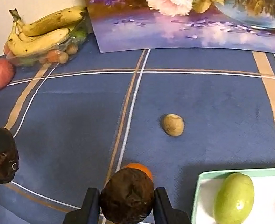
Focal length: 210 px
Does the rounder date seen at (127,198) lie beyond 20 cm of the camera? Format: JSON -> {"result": false}
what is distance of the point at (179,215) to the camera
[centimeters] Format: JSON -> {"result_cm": 8.3}
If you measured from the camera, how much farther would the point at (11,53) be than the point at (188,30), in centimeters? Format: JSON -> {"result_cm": 7.7}
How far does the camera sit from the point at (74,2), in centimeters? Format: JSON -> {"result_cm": 41.2}
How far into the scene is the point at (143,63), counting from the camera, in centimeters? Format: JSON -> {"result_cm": 34.7}
